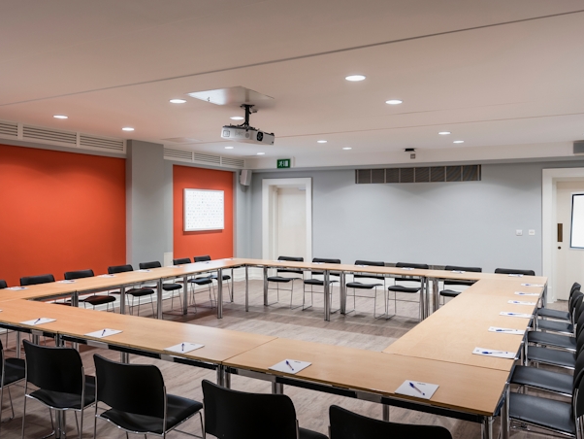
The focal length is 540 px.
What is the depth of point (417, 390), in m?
2.496
